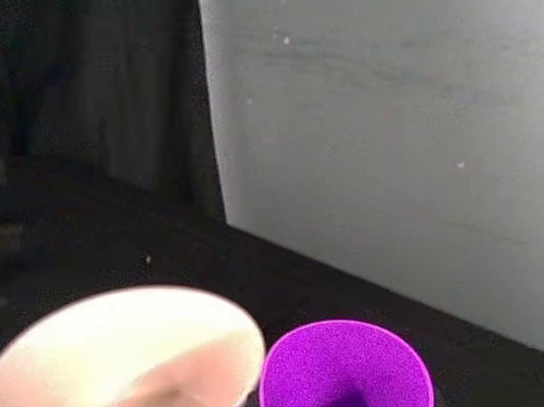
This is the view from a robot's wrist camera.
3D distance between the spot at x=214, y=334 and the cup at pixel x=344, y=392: 15 centimeters
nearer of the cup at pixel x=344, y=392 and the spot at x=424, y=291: the cup at pixel x=344, y=392
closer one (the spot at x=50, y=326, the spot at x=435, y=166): the spot at x=50, y=326
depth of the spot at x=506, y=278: 67 centimeters
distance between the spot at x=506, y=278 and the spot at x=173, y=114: 62 centimeters
